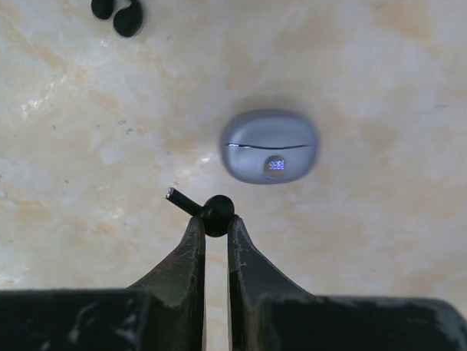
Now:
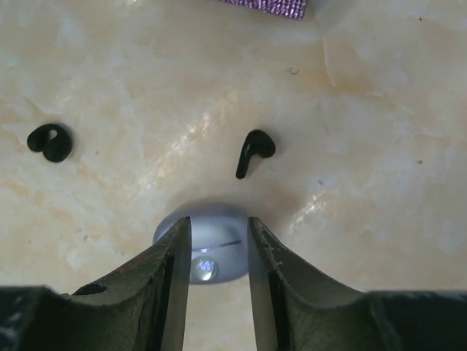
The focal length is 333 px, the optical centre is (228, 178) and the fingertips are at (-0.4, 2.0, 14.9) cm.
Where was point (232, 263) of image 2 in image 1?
[300, 163]
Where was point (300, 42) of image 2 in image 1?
out of view
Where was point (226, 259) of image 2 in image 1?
[295, 158]
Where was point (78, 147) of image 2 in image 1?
[146, 26]
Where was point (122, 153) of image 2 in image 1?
[197, 44]
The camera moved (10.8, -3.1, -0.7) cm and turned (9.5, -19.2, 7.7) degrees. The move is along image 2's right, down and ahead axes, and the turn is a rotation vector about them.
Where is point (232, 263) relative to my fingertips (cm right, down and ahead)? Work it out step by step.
Match in image 1: (300, 163)
Lens distortion: small
Corrected for the turn = (300, 163) rotated by (-9.5, 19.2, -7.7) degrees = (433, 201)
Parallax in x = 433 - 232 = 201 px
Pixels from centre = 433 - 228 = 205 px
Depth = (focal length · move right - pixels from centre · move ahead) / parallax = (333 · 10.8 - 205 · (-0.7)) / 201 = (3596.4 - (-143.5)) / 201 = 3739.9 / 201 = 18.6 cm
Right of the camera = (x - centre x) · depth / focal length = (232 - 228) · 18.6 / 333 = 0.2 cm
Down from the camera = (y - centre y) · depth / focal length = (263 - 178) · 18.6 / 333 = 4.7 cm
Offset = (right, down, depth) - fingertips = (0.2, 4.7, 18.6) - (-0.4, 2.0, 14.9) = (0.6, 2.7, 3.7) cm
Between the fingers? no
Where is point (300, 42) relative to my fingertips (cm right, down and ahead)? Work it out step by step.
Match in image 1: out of view, so can't triangulate
Depth by eye ≈ 17.9 cm
Right of the camera = (x - centre x) · depth / focal length = (300 - 228) · 17.9 / 333 = 3.9 cm
Down from the camera = (y - centre y) · depth / focal length = (42 - 178) · 17.9 / 333 = -7.3 cm
Offset = (right, down, depth) - fingertips = (3.9, -7.3, 17.9) - (-0.4, 2.0, 14.9) = (4.3, -9.3, 3.0) cm
Between the fingers? no
